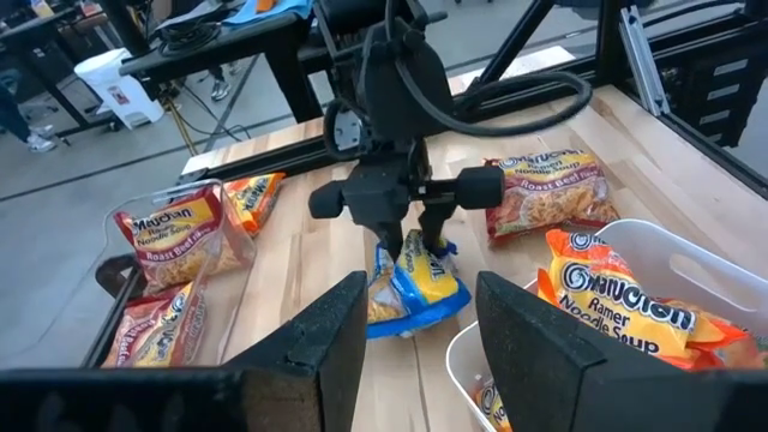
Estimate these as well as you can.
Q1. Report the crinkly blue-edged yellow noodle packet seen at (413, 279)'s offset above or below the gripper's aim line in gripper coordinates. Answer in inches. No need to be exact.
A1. 4 down

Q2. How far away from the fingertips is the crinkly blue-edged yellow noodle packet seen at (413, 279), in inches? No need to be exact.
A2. 8

